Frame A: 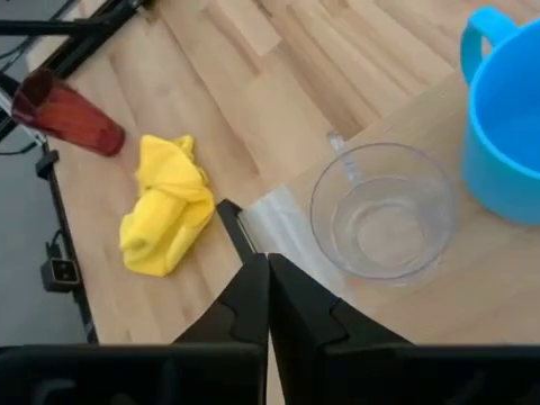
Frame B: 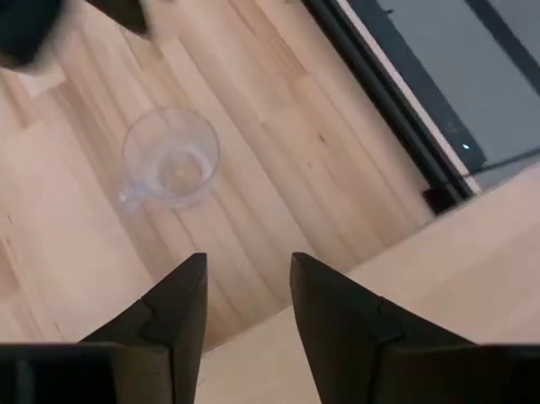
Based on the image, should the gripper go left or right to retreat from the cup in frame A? left
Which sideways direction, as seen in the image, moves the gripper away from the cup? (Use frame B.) right
